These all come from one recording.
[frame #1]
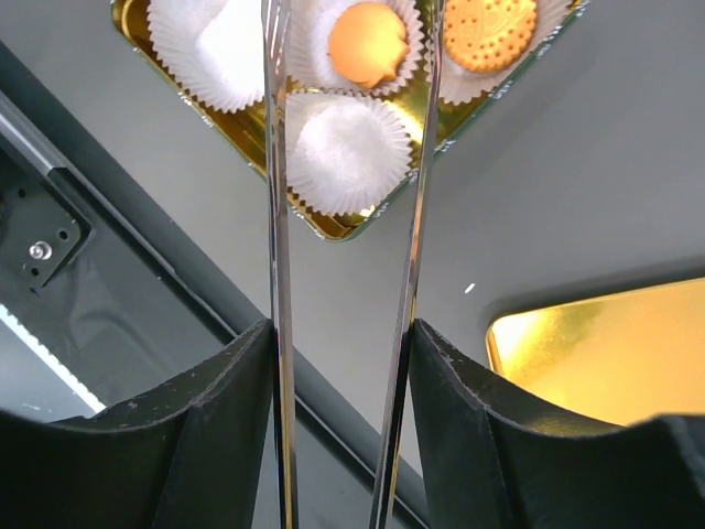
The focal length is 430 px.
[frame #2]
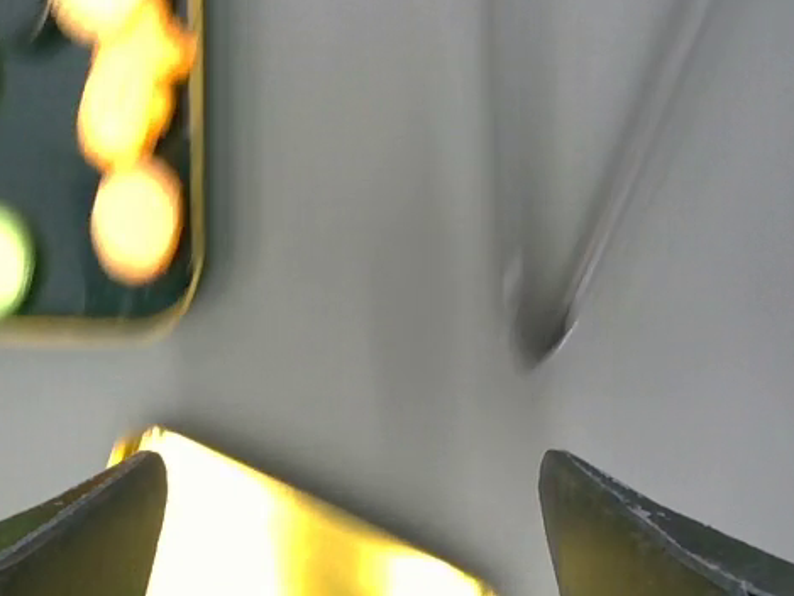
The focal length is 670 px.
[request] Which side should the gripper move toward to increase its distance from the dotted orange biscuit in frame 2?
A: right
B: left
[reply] A
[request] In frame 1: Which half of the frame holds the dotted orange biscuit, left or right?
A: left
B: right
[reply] B
